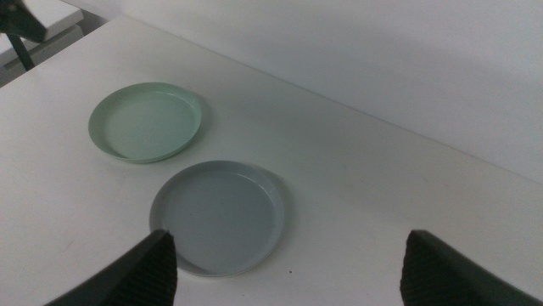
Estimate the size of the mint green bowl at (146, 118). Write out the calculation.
True span ≈ 18.3 cm
Opposite edges: (89, 122), (200, 122)
Span in the image = 200 - 89 = 111 px
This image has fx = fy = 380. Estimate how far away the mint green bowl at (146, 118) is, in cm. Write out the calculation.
Depth = focal length · true span / span in the image = 380 · 18.3 / 111 = 62.6 cm
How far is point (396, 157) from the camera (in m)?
0.66
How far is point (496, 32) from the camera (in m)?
0.52
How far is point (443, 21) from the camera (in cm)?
54.7
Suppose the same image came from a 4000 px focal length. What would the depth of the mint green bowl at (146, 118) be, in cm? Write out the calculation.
Depth = focal length · true span / span in the image = 4000 · 18.3 / 111 = 659.5 cm
